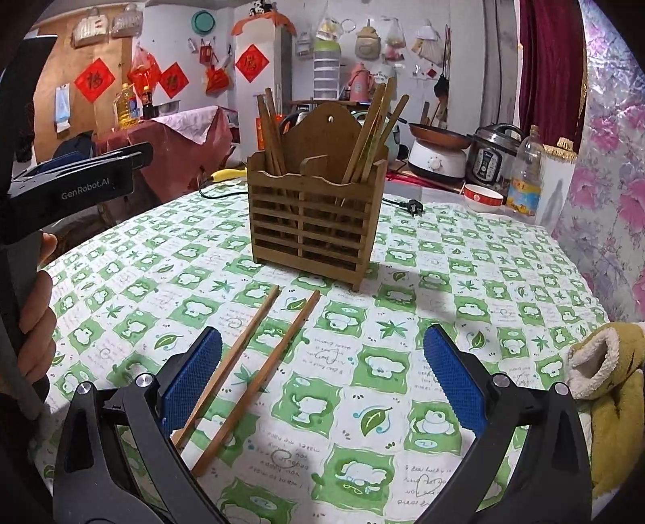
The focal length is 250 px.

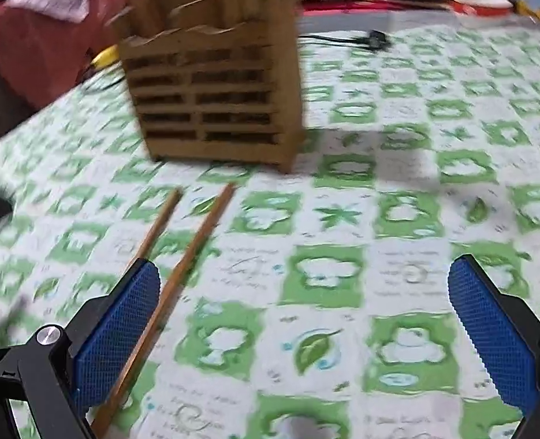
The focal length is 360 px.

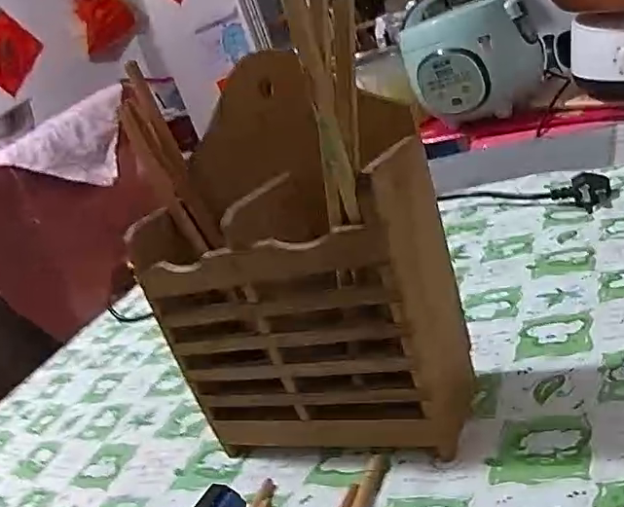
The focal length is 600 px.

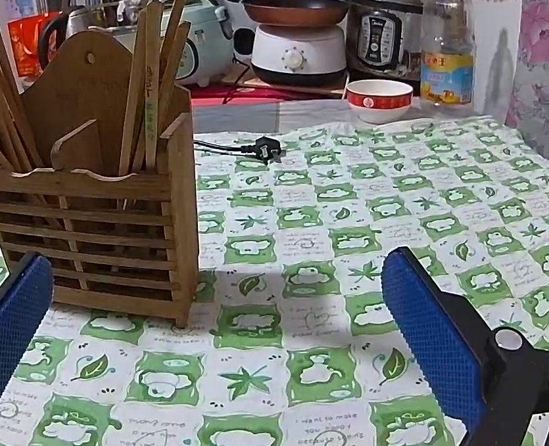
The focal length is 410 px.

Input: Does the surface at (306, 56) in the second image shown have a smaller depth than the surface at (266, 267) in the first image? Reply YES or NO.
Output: NO
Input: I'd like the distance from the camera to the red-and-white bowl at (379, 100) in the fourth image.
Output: 630 millimeters
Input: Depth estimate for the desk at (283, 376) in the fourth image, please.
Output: 240 millimeters
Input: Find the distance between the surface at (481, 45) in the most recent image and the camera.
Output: 778 millimeters
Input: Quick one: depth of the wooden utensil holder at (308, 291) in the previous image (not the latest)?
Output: 261 millimeters
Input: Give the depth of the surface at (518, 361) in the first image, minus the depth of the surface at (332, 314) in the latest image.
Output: -115 millimeters
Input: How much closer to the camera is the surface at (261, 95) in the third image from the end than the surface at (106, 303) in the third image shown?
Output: 1681 millimeters
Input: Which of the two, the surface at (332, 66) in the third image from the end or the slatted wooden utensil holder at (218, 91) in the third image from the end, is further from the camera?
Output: The surface at (332, 66) in the third image from the end
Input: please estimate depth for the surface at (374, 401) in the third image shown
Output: 267 millimeters
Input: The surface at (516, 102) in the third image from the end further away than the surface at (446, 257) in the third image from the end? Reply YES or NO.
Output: YES
